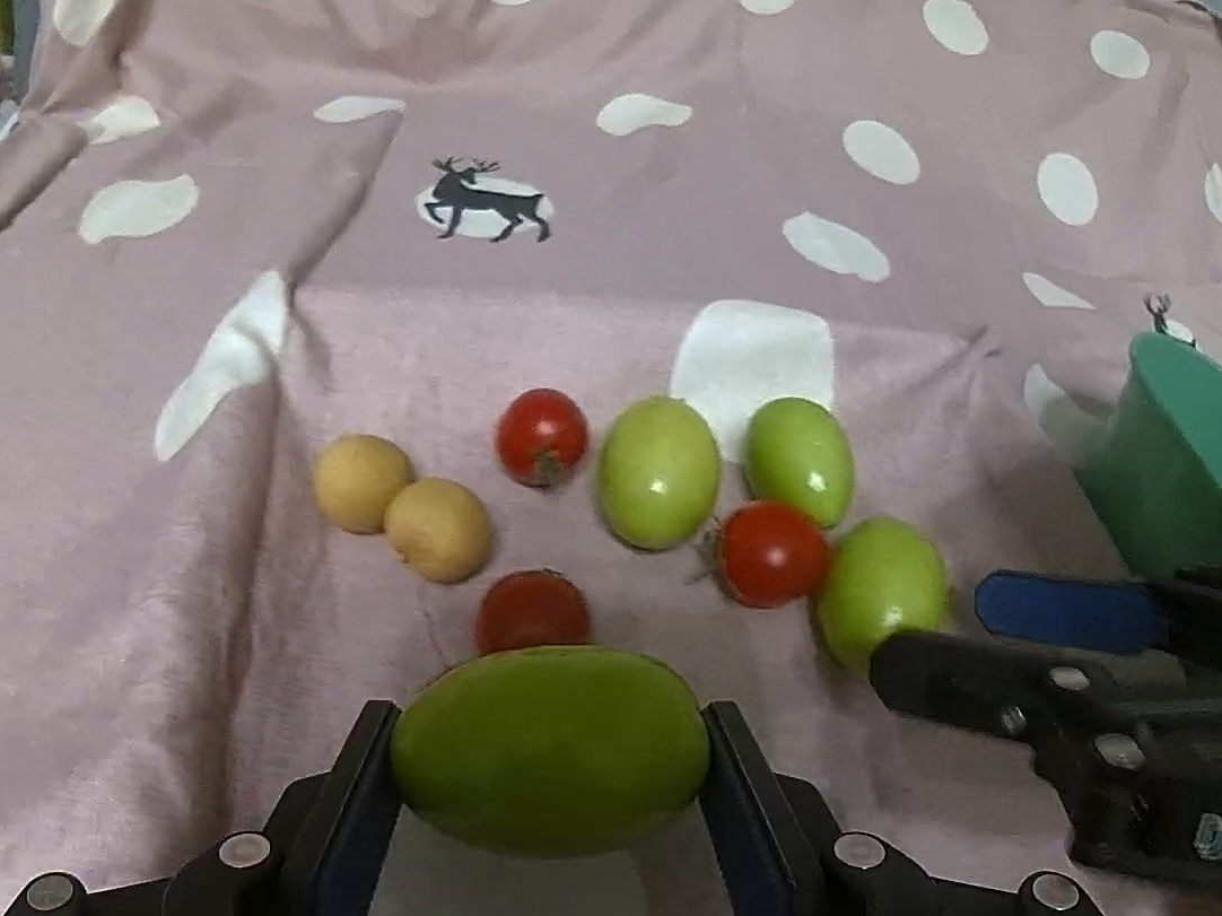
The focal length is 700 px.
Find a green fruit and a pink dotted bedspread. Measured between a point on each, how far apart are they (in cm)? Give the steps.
Green fruit: pixel (537, 751), depth: about 9.5 cm
Pink dotted bedspread: pixel (3, 587), depth: about 15.6 cm
Offset across the image: about 15.9 cm
Depth offset = 15.6 - 9.5 = 6.1 cm
Distance = sqrt(offset across the image^2 + depth offset^2) = sqrt(15.9^2 + 6.1^2) = 17.0 cm
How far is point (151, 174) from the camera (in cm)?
31.1
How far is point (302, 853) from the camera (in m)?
0.08
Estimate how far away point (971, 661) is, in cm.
11.8
